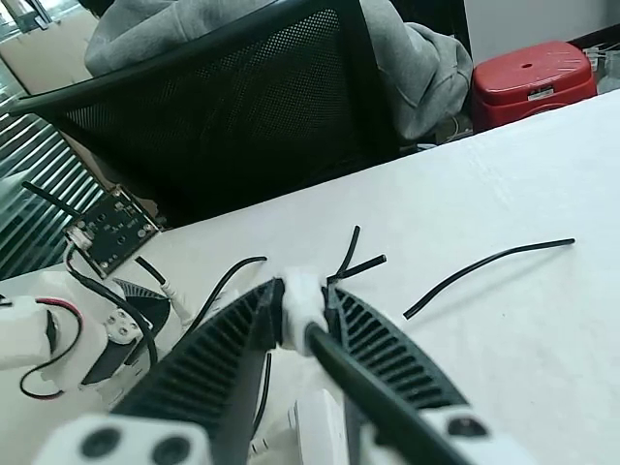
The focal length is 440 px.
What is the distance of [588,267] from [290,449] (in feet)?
0.72

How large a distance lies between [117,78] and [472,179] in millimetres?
388

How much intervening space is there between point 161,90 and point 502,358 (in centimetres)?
43.7

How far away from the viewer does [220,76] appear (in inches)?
19.59

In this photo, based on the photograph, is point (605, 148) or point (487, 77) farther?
point (487, 77)

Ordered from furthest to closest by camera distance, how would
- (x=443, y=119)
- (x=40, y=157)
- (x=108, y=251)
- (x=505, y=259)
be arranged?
(x=40, y=157) > (x=443, y=119) > (x=505, y=259) > (x=108, y=251)

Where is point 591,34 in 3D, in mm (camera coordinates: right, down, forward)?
(766, -513, 1172)

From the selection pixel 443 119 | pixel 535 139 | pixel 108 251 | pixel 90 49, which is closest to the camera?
pixel 108 251

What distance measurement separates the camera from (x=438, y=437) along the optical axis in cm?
7.2

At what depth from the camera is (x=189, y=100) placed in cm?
51.7

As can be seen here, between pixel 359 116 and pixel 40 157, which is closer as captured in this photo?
pixel 359 116

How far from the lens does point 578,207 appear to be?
32.4cm

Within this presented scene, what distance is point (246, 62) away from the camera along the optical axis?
1.609 feet

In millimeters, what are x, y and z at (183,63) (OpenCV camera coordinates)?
(-132, -177, 479)

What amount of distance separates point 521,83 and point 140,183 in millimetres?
714

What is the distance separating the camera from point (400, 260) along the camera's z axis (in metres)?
0.35

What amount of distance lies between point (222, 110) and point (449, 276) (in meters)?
0.34

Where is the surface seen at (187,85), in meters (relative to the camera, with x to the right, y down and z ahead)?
(-0.133, -0.160, 0.502)

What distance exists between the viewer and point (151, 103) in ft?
1.69

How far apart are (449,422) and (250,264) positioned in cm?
35.6

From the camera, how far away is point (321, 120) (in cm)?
56.8

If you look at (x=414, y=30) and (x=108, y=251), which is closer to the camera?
(x=108, y=251)

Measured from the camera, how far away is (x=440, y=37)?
0.59 metres
